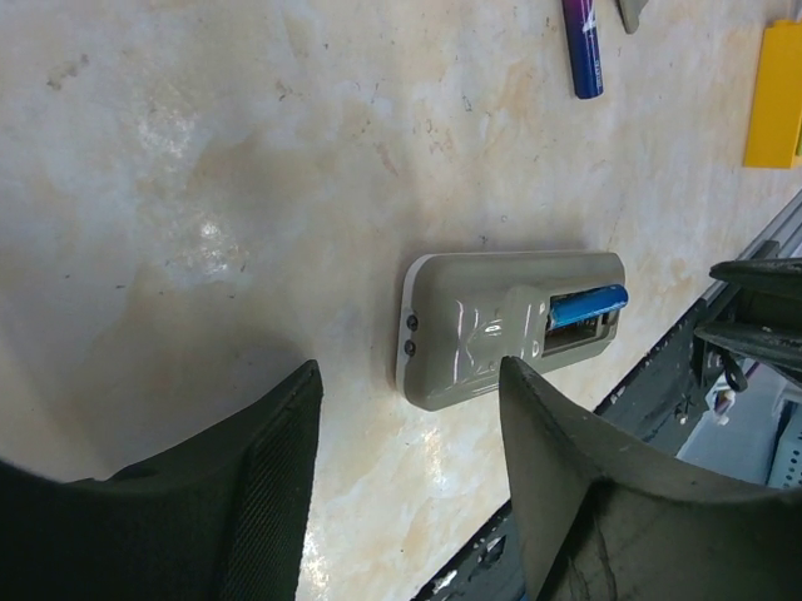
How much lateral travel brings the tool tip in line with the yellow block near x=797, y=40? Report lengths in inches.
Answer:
Looks like 10.5 in to the right.
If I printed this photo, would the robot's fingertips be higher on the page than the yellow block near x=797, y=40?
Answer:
No.
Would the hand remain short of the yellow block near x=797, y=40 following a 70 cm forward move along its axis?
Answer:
No.
